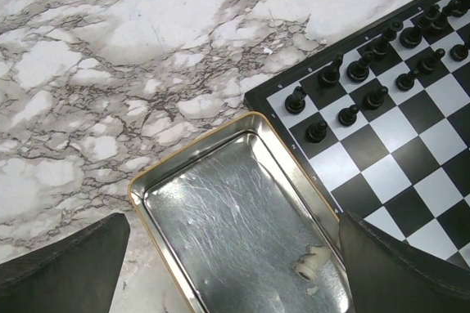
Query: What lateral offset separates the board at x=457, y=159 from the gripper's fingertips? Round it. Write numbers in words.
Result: right: nineteen centimetres
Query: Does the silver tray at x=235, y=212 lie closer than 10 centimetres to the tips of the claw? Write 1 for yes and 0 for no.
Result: 0
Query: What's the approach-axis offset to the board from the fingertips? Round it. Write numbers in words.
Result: twelve centimetres
